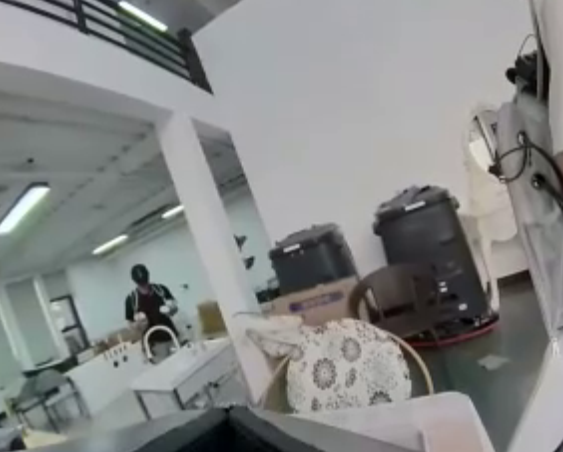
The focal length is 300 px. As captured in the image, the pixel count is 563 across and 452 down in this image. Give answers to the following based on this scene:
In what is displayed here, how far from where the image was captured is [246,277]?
7.801 feet

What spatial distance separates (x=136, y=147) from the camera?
2.963m

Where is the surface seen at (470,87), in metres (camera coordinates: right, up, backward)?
(1.684, 1.231, -2.463)

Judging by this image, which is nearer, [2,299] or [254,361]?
[254,361]

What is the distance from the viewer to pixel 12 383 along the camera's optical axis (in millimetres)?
3414

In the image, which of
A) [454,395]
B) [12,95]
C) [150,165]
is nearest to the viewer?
[454,395]

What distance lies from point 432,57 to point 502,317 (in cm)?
222.5

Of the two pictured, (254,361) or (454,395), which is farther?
(254,361)

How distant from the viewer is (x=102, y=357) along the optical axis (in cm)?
354.3

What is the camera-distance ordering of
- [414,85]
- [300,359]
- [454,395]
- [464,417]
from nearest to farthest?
[464,417]
[454,395]
[300,359]
[414,85]

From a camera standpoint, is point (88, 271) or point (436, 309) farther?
point (88, 271)

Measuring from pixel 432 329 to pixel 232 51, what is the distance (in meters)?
3.175

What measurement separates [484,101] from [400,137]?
829 mm

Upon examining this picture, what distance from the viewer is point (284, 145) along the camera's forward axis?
9.790 ft

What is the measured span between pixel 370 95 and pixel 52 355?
19.533ft

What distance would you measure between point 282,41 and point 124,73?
5.633 ft

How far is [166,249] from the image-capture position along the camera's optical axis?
17.011 ft

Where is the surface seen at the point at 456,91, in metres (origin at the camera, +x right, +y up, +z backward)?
(1.558, 1.194, -2.501)

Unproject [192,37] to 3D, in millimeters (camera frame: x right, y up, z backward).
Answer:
(-964, 2271, -3232)

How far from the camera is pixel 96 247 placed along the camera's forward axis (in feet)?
14.966

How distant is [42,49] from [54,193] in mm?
2282

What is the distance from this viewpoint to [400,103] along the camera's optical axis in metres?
2.646

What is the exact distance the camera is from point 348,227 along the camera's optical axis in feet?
9.271
